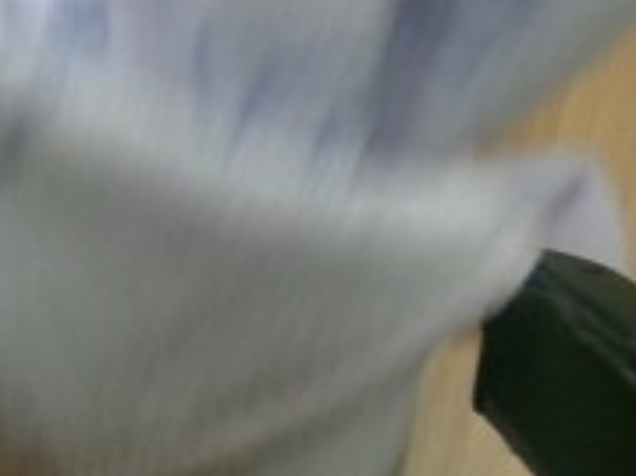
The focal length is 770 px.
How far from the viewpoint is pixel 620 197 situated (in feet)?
0.658

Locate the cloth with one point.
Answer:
[158, 317]

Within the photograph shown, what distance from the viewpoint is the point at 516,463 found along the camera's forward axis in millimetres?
163

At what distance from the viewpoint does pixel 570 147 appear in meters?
0.205

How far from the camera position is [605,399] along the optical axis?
0.279 feet

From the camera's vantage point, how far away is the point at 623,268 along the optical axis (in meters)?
0.188

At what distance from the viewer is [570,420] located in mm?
90

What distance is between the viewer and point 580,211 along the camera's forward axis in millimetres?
190
